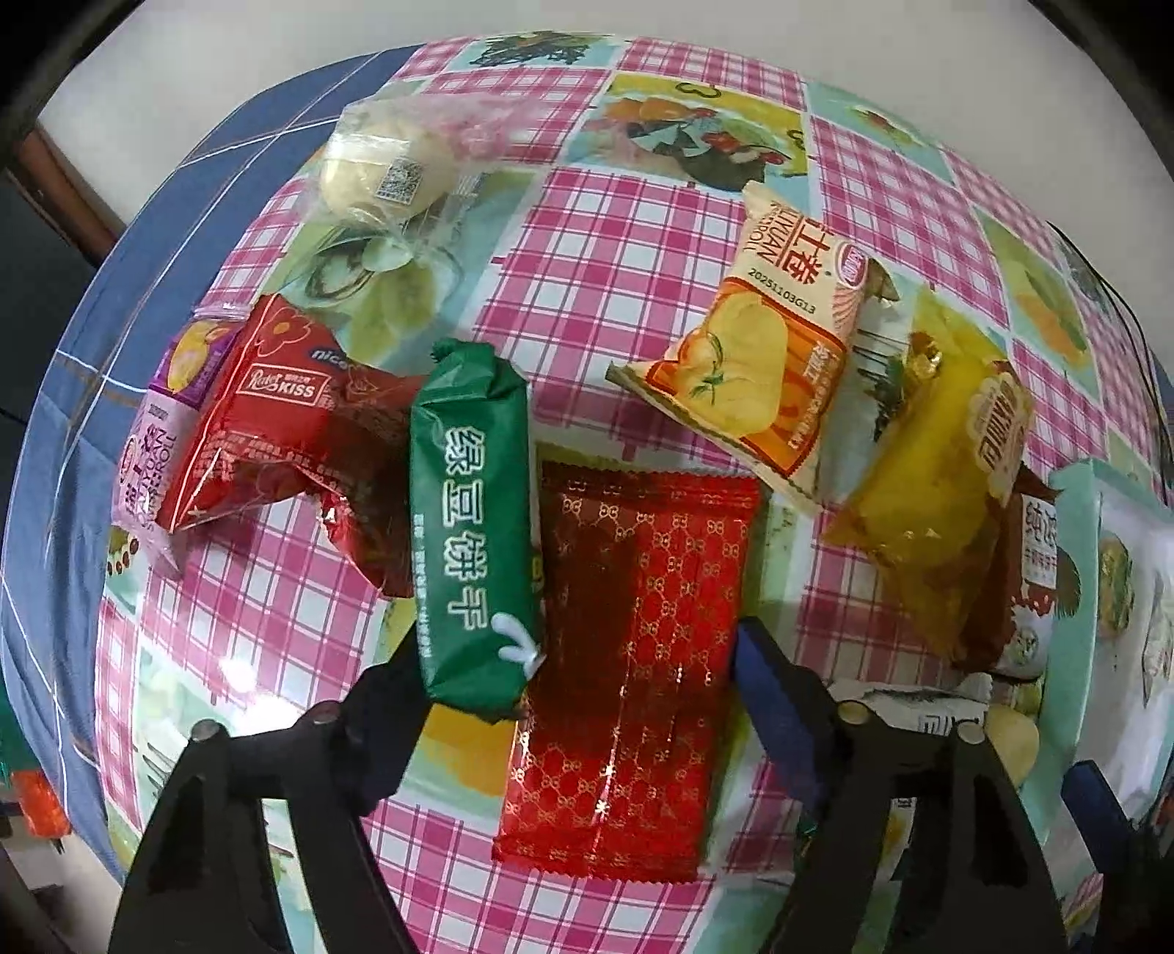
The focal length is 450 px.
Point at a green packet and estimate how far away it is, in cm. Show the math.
Position in the image: (470, 419)
Edges: (413, 531), (533, 526)
Apparent size = √((533 − 413)² + (531 − 526)²) = 120 px
True size ≈ 2.3 cm
Distance = focal length × true size ÷ apparent size = 450 × 2.3 ÷ 120 = 8.6 cm
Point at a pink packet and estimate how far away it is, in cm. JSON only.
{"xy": [213, 336], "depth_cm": 11.0}
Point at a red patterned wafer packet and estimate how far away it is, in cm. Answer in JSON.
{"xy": [295, 419], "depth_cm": 8.5}
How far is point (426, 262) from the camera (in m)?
0.150
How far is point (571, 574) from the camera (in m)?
0.113
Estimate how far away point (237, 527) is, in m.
0.128
